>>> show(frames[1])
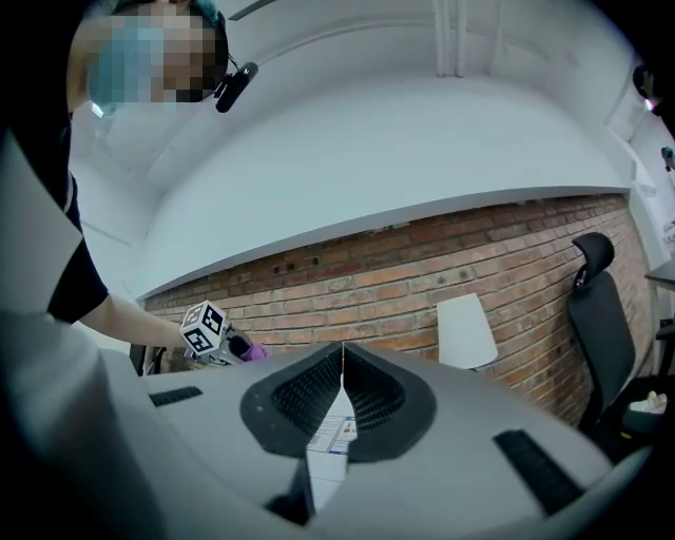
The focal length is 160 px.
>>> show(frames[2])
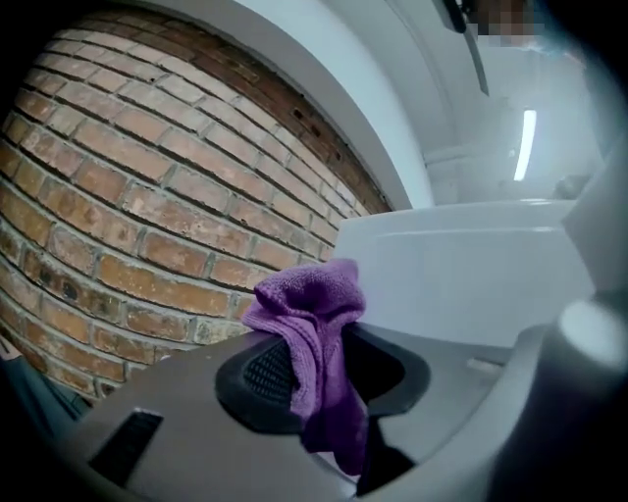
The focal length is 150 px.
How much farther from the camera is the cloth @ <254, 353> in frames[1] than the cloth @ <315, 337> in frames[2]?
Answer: 0.256 meters
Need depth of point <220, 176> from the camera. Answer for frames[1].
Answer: ~0.921 meters
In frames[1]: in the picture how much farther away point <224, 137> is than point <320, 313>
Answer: ~0.648 meters
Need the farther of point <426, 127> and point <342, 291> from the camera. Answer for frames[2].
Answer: Point <426, 127>
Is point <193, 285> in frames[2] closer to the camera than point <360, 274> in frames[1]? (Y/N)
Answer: Y
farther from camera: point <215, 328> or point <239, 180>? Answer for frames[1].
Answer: Point <239, 180>
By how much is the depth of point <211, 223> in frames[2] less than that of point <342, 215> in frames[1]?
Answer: 0.286 meters
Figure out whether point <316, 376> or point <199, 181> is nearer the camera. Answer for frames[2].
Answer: Point <316, 376>
